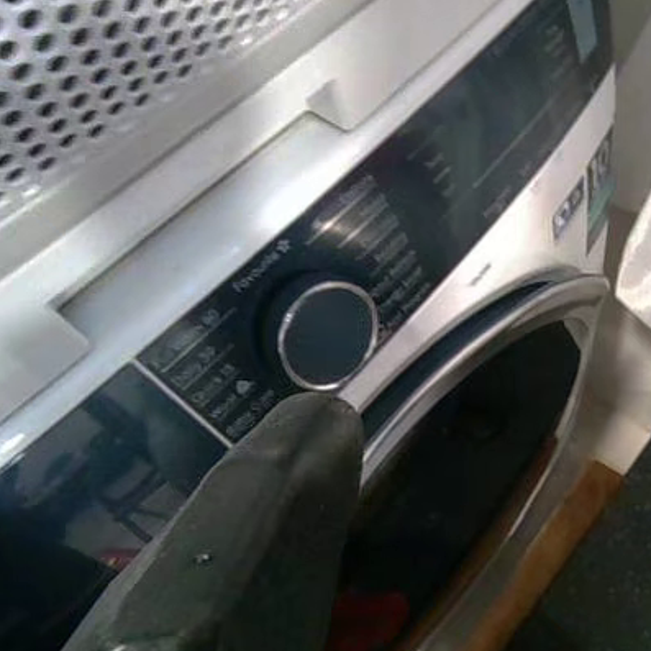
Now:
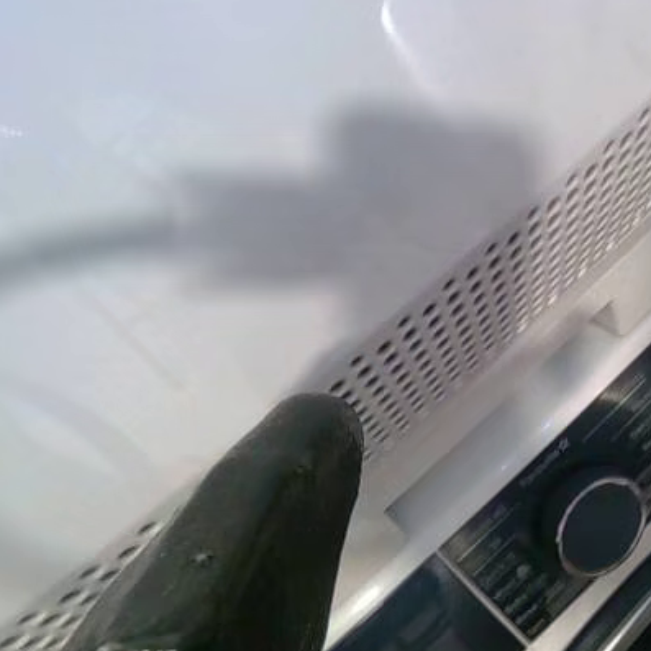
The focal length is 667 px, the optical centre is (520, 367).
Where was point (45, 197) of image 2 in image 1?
out of view
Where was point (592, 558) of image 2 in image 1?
[322, 367]
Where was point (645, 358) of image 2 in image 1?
[373, 160]
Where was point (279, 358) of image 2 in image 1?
out of view
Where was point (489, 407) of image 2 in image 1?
[185, 185]
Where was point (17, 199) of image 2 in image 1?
out of view
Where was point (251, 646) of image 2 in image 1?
on the gripper
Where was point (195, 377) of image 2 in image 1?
out of view
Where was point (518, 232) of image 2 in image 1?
out of view
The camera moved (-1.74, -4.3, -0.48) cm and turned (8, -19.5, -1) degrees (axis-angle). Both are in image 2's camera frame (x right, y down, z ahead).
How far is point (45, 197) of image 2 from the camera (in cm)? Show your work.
Match in image 1: out of view, so can't triangulate
Estimated depth ~ 10.1 cm
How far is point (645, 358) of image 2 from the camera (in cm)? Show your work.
Match in image 1: (373, 160)
Lens distortion: small
With the camera's turn undone = (373, 160) rotated by (-8, 19.5, 1) degrees = (607, 261)
Shift in y = 261 - 358 = -97 px
Pixels from centre = 261 - 367 = -106 px
Depth = (focal length * move down - pixels from centre * move ahead) / shift = (667 * (-4.3) - (-106) * (-0.48)) / (-97) = (-2868.1 - 50.88) / (-97) = -2918.98 / (-97) = 30.1 cm
